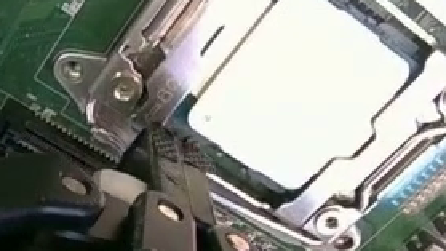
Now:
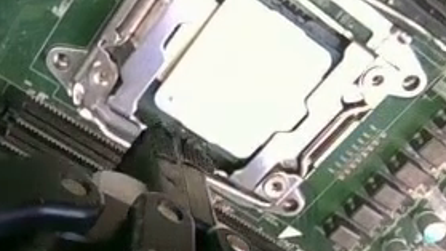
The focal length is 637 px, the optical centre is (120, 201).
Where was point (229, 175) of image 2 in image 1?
[274, 208]
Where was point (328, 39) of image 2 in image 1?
[405, 45]
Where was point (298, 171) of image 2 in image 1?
[356, 204]
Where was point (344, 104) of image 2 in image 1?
[419, 125]
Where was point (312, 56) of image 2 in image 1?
[385, 67]
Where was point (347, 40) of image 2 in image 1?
[429, 48]
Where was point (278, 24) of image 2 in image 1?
[345, 27]
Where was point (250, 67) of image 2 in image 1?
[307, 80]
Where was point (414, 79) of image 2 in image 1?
out of view
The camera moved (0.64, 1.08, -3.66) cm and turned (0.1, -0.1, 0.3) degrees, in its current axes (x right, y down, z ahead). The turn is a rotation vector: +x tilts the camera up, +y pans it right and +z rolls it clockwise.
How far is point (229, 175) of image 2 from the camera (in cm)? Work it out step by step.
Same point in image 1: (274, 208)
Lens distortion: small
Without the rotation = (274, 208) rotated by (-0.1, 0.1, -0.3) degrees = (275, 208)
Disparity in x = 275 - 229 = 46 px
Pixels from centre = 275 - 120 = 155 px
Depth = (focal length * move right - pixels from centre * move ahead) / disparity = (637 * 0.64 - 155 * (-3.66)) / 46 = (407.68 - (-567.3)) / 46 = 974.98 / 46 = 21.2 cm
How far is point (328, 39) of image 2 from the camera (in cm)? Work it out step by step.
Same point in image 1: (405, 45)
Lens distortion: small
Without the rotation = (405, 45) rotated by (-0.1, 0.1, -0.3) degrees = (405, 45)
Disparity in x = 405 - 328 = 77 px
Pixels from centre = 405 - 120 = 285 px
Depth = (focal length * move right - pixels from centre * move ahead) / disparity = (637 * 0.64 - 285 * (-3.66)) / 77 = (407.68 - (-1043.1)) / 77 = 1450.78 / 77 = 18.8 cm
